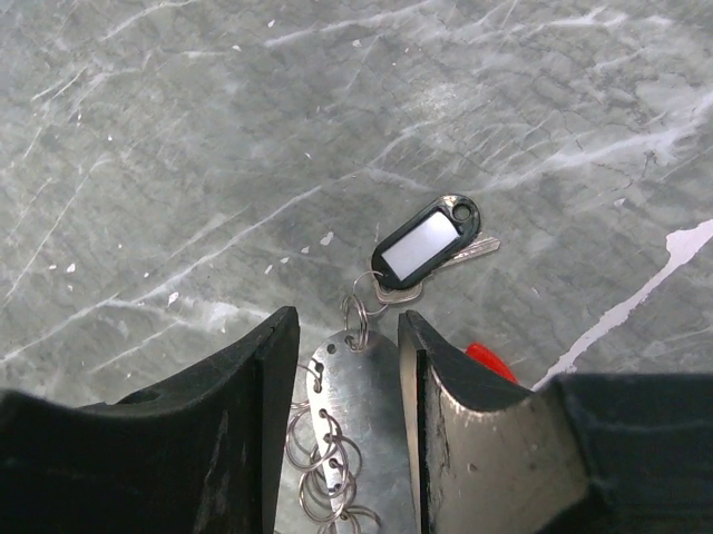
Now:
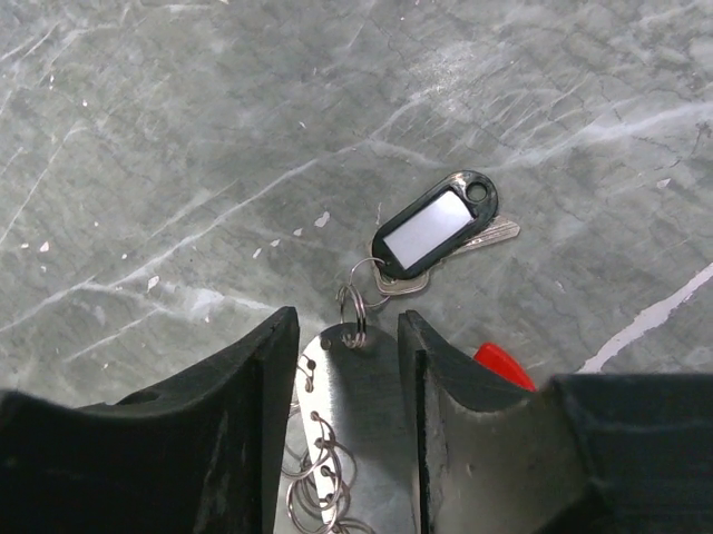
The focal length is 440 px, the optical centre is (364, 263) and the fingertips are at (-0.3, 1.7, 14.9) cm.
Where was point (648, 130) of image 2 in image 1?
[605, 158]
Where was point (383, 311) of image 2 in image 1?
[383, 318]
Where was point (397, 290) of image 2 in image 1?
[394, 299]
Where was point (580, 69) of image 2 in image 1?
[547, 107]
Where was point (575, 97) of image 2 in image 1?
[543, 130]
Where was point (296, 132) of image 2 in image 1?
[303, 162]
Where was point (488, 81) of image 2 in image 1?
[469, 117]
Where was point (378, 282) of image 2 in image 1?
[377, 292]
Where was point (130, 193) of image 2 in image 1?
[152, 217]
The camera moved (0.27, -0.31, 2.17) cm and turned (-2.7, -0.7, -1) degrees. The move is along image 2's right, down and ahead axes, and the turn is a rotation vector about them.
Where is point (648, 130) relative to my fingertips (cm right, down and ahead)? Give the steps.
Same point in image 1: (605, 158)
Lens distortion: small
Without the rotation = (605, 158) rotated by (2.7, 0.7, 1) degrees = (617, 139)
Parallax in x = 617 - 648 = -31 px
Pixels from centre = 617 - 364 = 253 px
Depth = (focal length * move right - pixels from centre * move ahead) / parallax = (440 * 0.27 - 253 * 2.17) / (-31) = (118.8 - 549.01) / (-31) = -430.21 / (-31) = 13.9 cm
Right of the camera ~ 9.1 cm
Down from the camera ~ -4.3 cm
From the fingertips = (right, down, depth) - fingertips = (9.1, -4.3, 13.9) - (-0.3, 1.7, 14.9) = (9.4, -6.0, -1.0) cm
Between the fingers? no
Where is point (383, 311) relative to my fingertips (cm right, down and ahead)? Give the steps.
Same point in image 1: (383, 318)
Lens distortion: small
Without the rotation = (383, 318) rotated by (2.7, 0.7, 1) degrees = (388, 297)
Parallax in y = 297 - 311 = -14 px
Pixels from centre = 297 - 263 = 34 px
Depth = (focal length * move down - pixels from centre * move ahead) / parallax = (440 * (-0.31) - 34 * 2.17) / (-14) = (-136.4 - 73.78) / (-14) = -210.18 / (-14) = 15.0 cm
Right of the camera = (x - centre x) * depth / focal length = (383 - 364) * 15.0 / 440 = 0.6 cm
Down from the camera = (y - centre y) * depth / focal length = (311 - 263) * 15.0 / 440 = 1.6 cm
From the fingertips = (right, down, depth) - fingertips = (0.6, 1.6, 15.0) - (-0.3, 1.7, 14.9) = (0.9, -0.1, 0.1) cm
Between the fingers? yes
